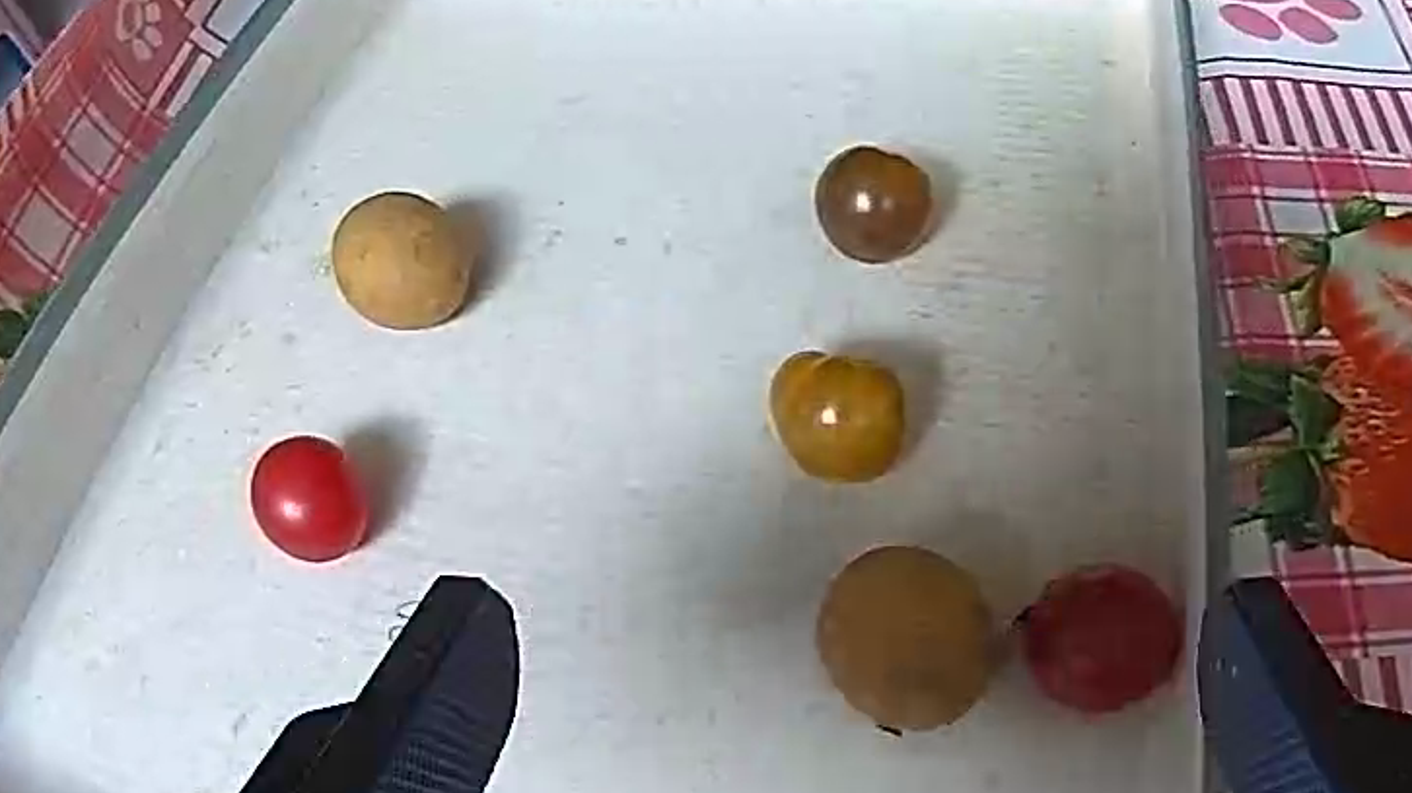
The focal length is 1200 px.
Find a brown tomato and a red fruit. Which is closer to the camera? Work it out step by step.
Brown tomato: pixel (872, 203), depth ≈ 22.2 cm
Red fruit: pixel (1101, 640), depth ≈ 16.4 cm
Comparison: 16.4 < 22.2
Closer to the camera: red fruit
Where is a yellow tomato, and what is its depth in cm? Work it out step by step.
Position in the image: (837, 416)
Edges: (769, 417), (909, 417)
Size in the image = 909 − 769 = 140 px
Real size ≈ 2.3 cm
Distance = focal length × real size ÷ size in the image = 1200 × 2.3 ÷ 140 = 19.7 cm
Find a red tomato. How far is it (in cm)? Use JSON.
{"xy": [306, 498], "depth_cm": 18.1}
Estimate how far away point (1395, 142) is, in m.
0.259
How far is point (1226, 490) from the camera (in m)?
0.168
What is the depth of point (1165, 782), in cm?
16.0
